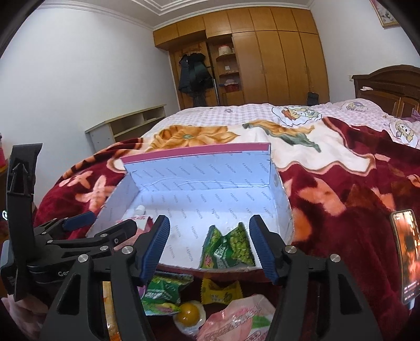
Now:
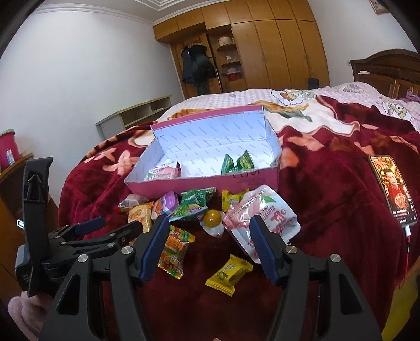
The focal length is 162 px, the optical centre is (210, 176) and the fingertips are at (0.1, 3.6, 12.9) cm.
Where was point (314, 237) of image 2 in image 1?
out of view
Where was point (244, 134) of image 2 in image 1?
[240, 179]
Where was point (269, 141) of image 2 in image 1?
[274, 193]
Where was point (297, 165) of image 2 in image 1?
[309, 238]
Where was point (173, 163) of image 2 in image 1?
[143, 217]
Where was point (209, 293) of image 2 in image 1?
out of view
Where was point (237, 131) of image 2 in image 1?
[230, 174]
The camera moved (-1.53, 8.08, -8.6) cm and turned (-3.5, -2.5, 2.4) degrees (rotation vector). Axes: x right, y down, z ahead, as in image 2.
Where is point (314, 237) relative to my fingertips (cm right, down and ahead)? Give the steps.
In image 1: out of view, so can't triangulate
Depth by eye ≈ 14.5 cm
Right of the camera ≈ 11.7 cm
Down from the camera ≈ 6.9 cm
From the fingertips = (right, down, depth) − fingertips = (11.7, 6.9, 14.5) − (0.1, 3.6, 12.9) = (11.6, 3.3, 1.6) cm
Would closing now pinch that exact spot? no
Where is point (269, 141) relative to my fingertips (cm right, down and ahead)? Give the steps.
In image 1: (274, 193)
Lens distortion: too large to triangulate
Depth by eye ≈ 31.4 cm
Right of the camera ≈ 12.3 cm
Down from the camera ≈ -7.3 cm
From the fingertips = (right, down, depth) − fingertips = (12.3, -7.3, 31.4) − (0.1, 3.6, 12.9) = (12.2, -10.9, 18.5) cm
Would closing now pinch that exact spot? no
